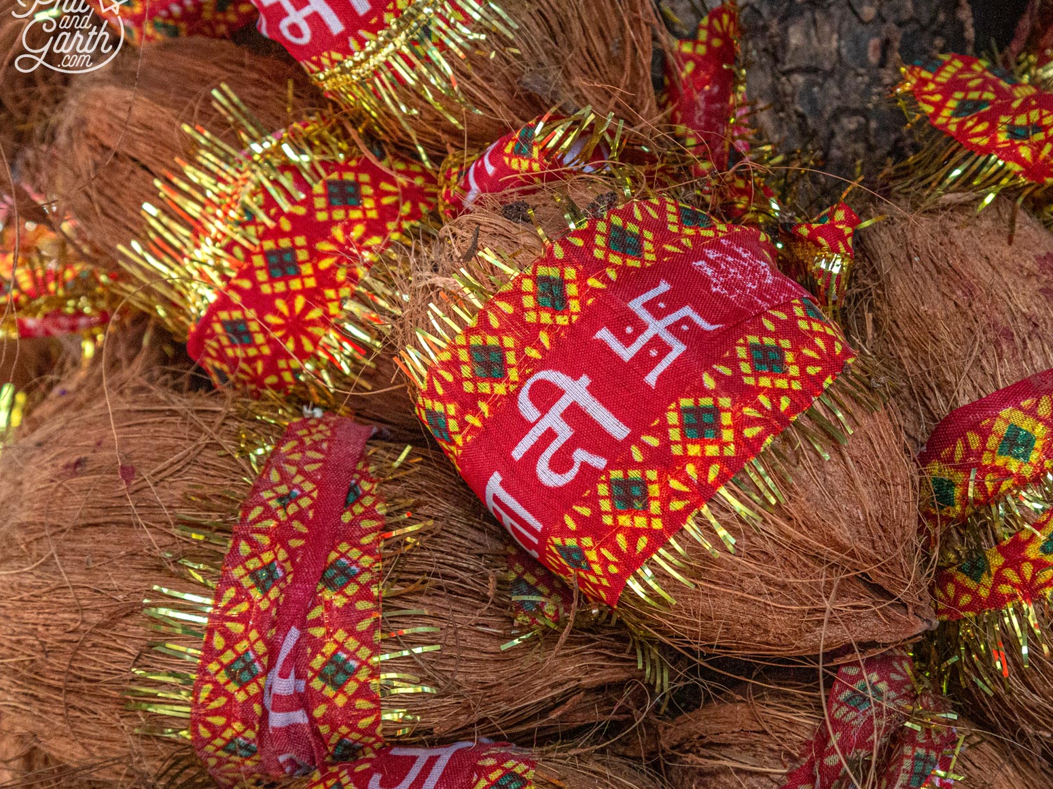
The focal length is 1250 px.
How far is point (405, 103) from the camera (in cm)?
29.0
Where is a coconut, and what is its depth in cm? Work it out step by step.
Location: (793, 542)
Edges: (448, 224), (905, 637)
Apparent size = sqrt((905 - 448)**2 + (637 - 224)**2) = 616 px
True size ~ 13.1 cm
Distance = focal length * true size / apparent size = 1250 * 13.1 / 616 = 26.6 cm
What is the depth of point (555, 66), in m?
0.289
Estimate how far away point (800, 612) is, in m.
0.262
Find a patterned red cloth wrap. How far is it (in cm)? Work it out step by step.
Location: (625, 386)
Edges: (482, 497), (776, 270)
Apparent size = sqrt((776 - 482)**2 + (497 - 270)**2) = 371 px
True size ~ 7.7 cm
Distance = focal length * true size / apparent size = 1250 * 7.7 / 371 = 25.9 cm
